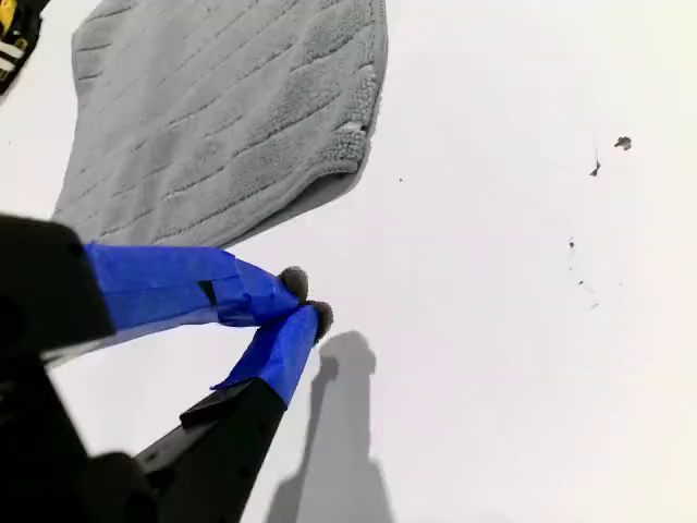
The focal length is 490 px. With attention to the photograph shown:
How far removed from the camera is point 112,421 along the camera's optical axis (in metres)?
0.228

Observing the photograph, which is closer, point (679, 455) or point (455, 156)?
point (679, 455)

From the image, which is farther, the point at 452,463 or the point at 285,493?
the point at 285,493

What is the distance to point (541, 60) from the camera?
14.3cm

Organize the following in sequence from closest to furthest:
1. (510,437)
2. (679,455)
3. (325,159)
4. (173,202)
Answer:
1. (679,455)
2. (510,437)
3. (325,159)
4. (173,202)

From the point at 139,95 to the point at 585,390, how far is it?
30.9cm

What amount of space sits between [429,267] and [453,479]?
0.186 ft

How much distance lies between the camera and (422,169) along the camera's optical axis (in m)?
0.158

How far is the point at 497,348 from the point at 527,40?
92mm

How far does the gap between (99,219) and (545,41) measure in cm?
26.3

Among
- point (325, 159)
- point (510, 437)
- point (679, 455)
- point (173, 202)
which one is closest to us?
point (679, 455)

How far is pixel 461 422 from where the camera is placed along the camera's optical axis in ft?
0.407

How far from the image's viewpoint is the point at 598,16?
0.136m

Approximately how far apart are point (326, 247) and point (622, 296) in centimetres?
9.6

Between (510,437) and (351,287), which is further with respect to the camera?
(351,287)

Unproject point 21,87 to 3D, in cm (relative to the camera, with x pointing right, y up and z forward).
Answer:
(-44.1, 23.0, 65.5)

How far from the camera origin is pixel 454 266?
0.139 meters

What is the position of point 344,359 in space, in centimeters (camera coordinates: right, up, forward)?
(-0.2, -3.1, 15.4)

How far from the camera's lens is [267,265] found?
19.3 centimetres

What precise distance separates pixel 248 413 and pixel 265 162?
0.447 ft

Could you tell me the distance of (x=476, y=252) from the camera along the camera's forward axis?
0.136 metres

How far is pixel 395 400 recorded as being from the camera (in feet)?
0.453

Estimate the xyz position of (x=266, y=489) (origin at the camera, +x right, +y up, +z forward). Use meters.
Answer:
(-0.028, -0.073, 0.158)
